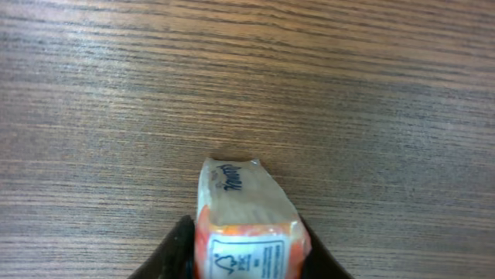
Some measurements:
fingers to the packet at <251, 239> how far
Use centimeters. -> 3.2 cm
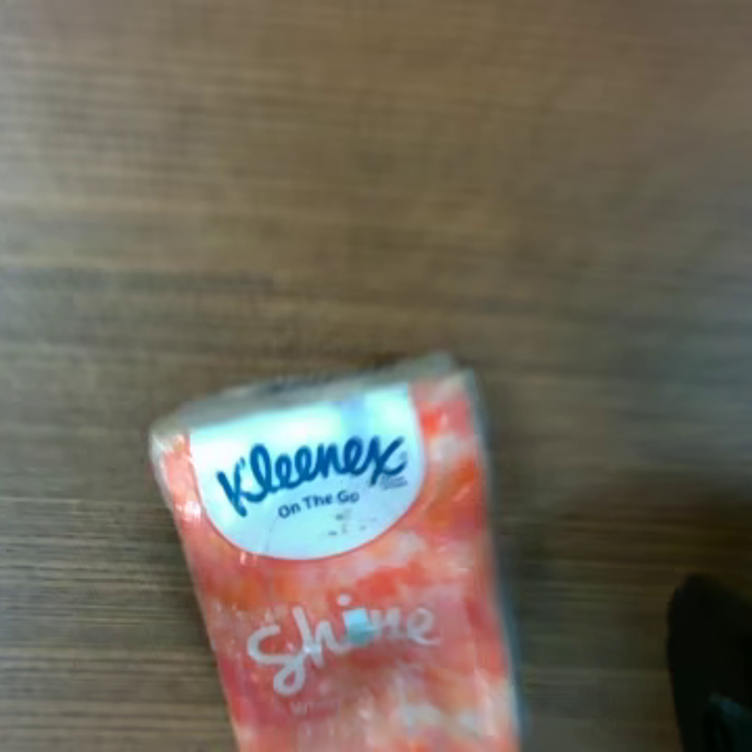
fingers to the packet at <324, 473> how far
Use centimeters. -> 2.4 cm
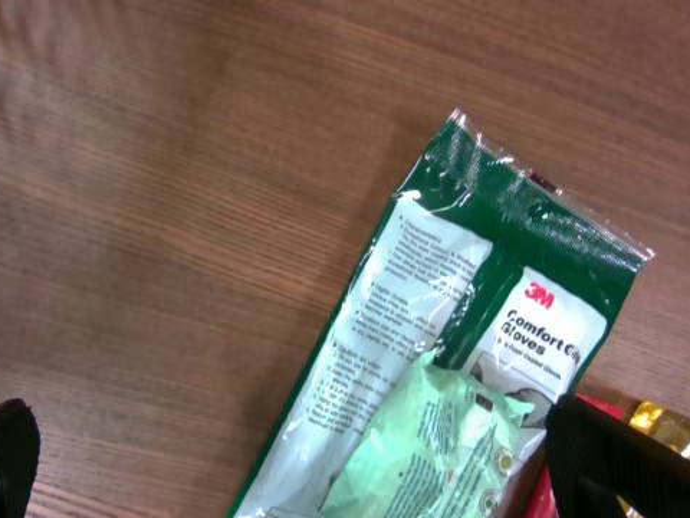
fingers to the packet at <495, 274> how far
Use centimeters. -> 16.6 cm
